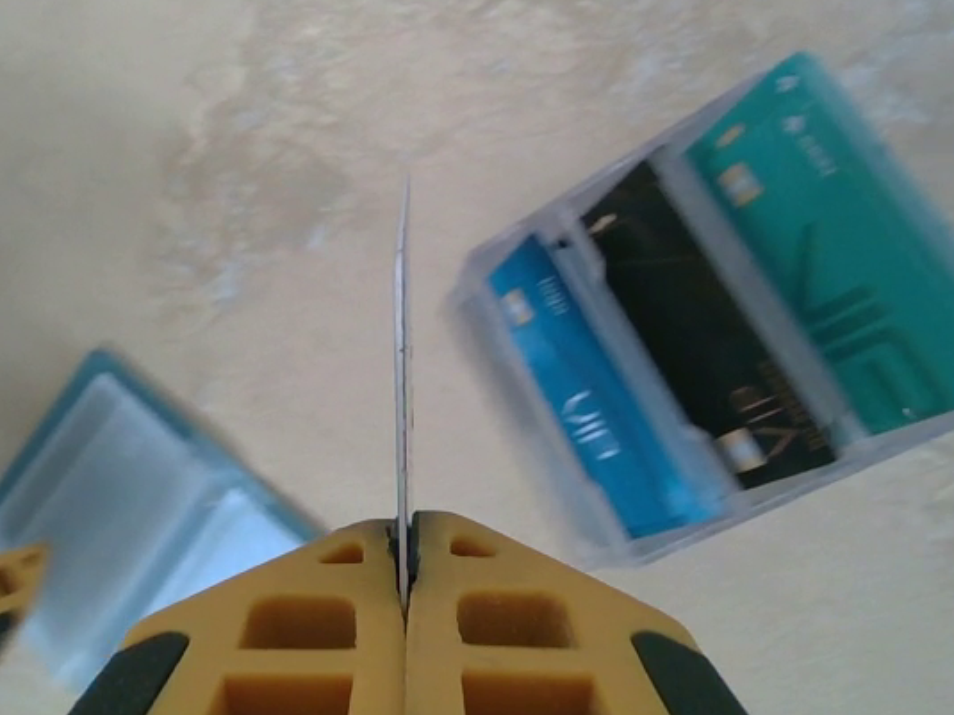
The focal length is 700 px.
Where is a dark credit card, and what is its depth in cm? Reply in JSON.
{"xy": [733, 389], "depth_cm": 18.6}
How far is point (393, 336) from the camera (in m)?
0.268
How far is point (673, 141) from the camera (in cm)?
19.7
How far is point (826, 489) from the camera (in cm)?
22.5
